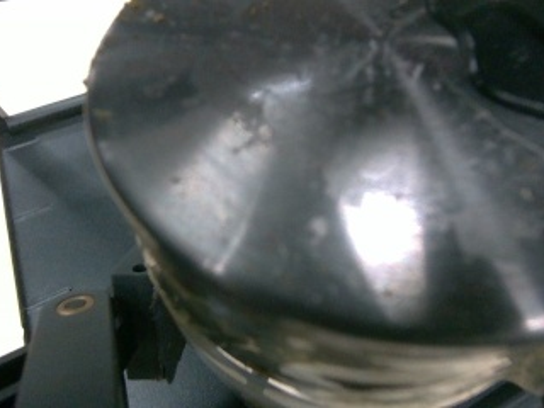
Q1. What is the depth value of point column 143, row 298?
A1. ~8.1 cm

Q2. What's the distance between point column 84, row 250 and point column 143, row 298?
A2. ~8.1 cm

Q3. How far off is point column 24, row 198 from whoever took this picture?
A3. ~15.9 cm

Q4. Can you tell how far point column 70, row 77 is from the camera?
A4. ~21.5 cm

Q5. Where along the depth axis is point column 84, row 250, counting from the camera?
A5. ~14.7 cm

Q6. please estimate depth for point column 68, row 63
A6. ~22.2 cm

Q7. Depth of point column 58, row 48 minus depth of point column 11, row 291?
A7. ~8.6 cm

